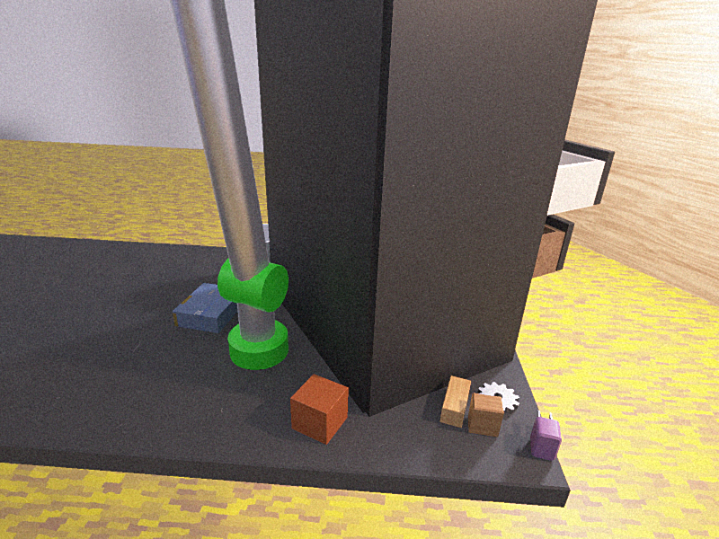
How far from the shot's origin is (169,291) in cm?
76.1

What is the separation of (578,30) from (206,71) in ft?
1.151

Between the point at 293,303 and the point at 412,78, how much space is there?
1.314 ft

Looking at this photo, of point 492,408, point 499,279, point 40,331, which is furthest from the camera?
point 40,331

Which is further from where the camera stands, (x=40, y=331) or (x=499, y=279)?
(x=40, y=331)

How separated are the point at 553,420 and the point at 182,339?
0.488m

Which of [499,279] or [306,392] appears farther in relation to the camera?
[499,279]

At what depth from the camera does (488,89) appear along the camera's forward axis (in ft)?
1.352

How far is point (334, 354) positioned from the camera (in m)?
0.574

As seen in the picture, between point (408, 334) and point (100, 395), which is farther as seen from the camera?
point (100, 395)

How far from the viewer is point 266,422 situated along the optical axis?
513mm

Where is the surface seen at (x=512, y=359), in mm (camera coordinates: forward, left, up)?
(626, -211, -124)

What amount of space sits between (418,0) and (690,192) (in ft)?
8.783

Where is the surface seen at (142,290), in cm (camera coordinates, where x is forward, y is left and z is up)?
(76.0, 36.2, -3.5)

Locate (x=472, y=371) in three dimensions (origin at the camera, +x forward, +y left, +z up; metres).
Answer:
(0.590, -0.146, -0.132)

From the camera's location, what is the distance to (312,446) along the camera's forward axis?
0.485 meters

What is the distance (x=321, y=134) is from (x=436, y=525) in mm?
1187

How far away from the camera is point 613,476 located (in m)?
1.427

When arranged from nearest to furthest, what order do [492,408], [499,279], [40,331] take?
[492,408], [499,279], [40,331]

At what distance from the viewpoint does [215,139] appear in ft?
1.460

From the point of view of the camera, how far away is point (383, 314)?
1.534ft

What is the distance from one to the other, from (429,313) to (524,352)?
1641mm

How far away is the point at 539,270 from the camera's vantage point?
61.5cm
